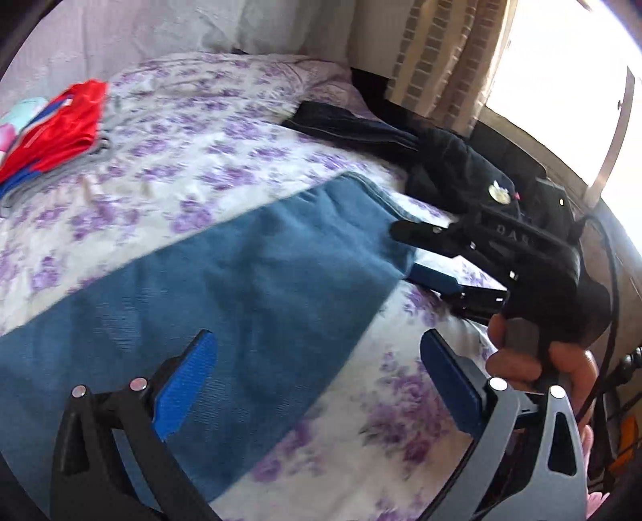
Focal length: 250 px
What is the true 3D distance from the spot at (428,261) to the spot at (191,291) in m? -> Roughly 0.214 metres in a straight line.
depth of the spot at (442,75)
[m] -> The camera is 0.456 metres from the spot at (442,75).
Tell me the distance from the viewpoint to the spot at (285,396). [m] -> Looks like 0.111 metres.
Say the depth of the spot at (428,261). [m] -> It's 0.234 metres away.
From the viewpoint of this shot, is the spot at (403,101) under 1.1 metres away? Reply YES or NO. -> YES
